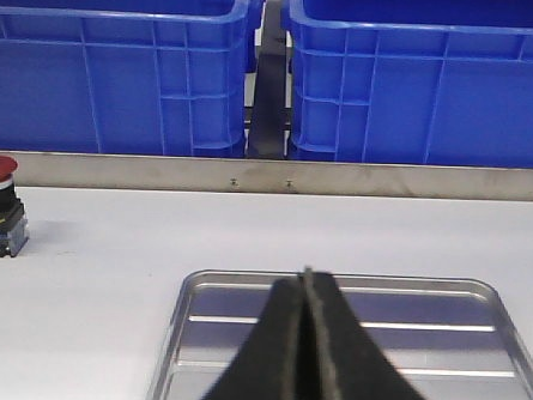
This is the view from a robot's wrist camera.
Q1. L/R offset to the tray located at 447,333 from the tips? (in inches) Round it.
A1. 4 inches right

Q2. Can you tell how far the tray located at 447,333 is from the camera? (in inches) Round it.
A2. 16 inches

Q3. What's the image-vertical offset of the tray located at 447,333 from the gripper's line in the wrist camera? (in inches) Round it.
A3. 7 inches down

